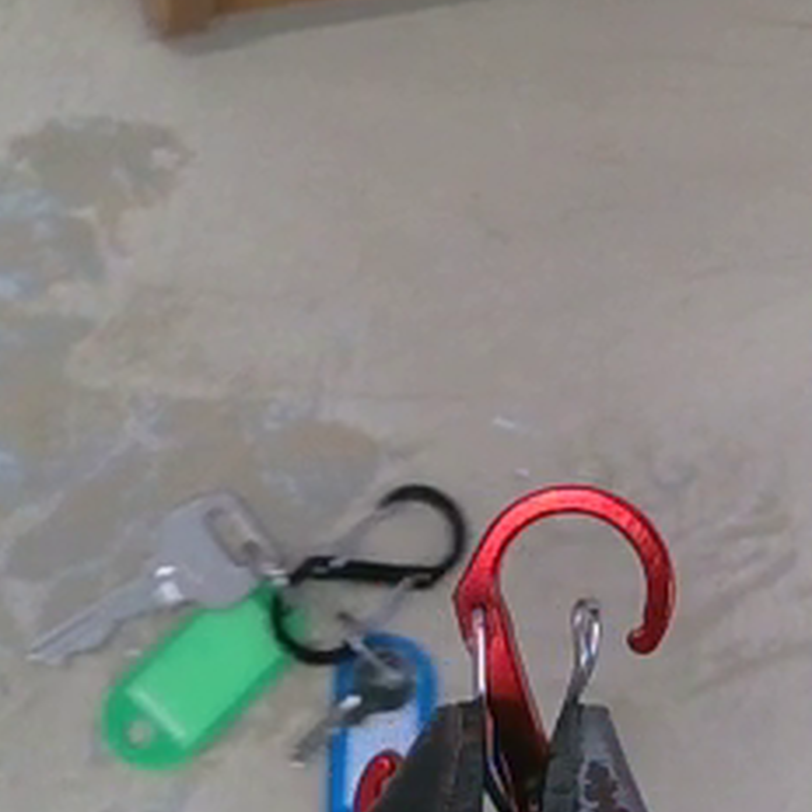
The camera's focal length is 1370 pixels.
> Okay, and how long is the green-tagged key? I need it in millimetres.
40 mm
> Does the green-tagged key fit in 10 mm of space side to side?
Nope
> What is the depth value of the green-tagged key? I need it in millimetres.
284 mm
